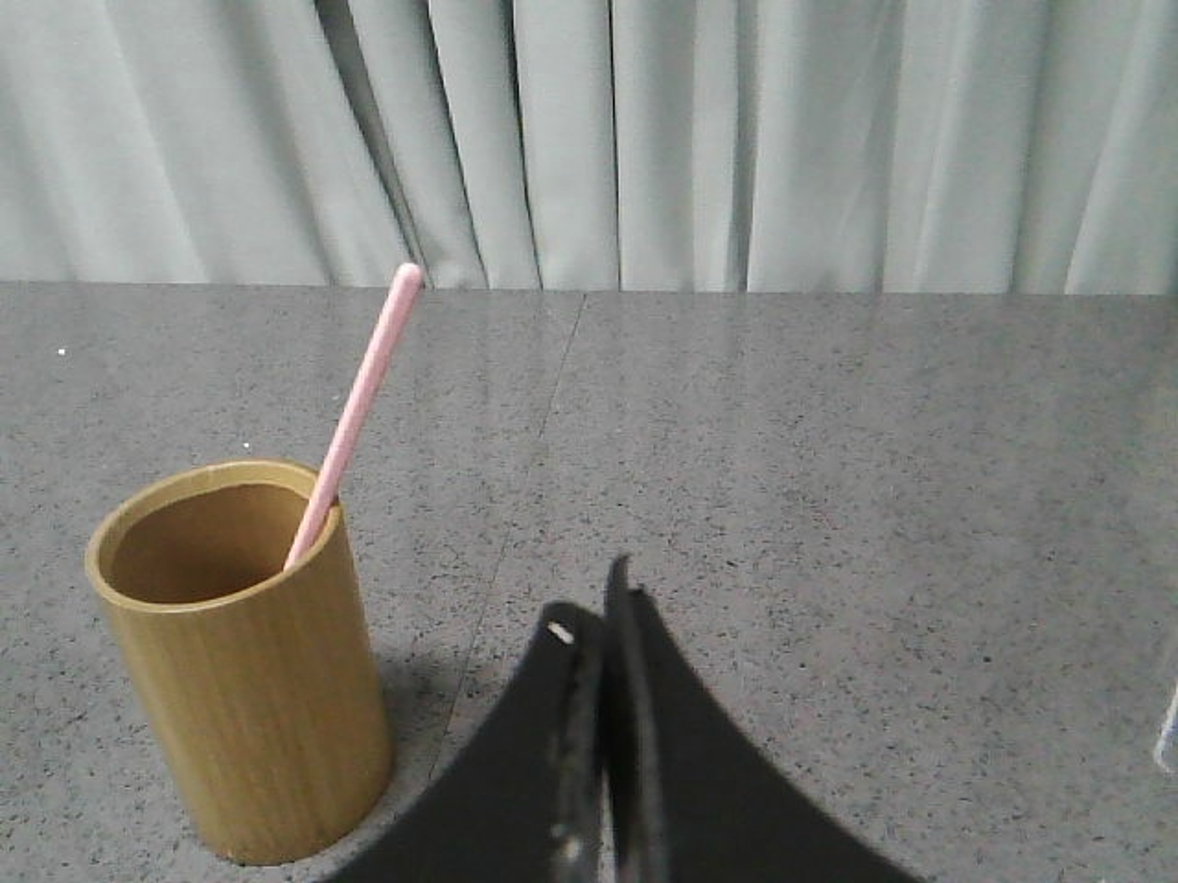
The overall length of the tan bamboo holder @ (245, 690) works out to 15cm.
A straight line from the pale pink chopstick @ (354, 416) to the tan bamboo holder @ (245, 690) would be 9cm long.
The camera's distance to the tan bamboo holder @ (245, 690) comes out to 29cm.
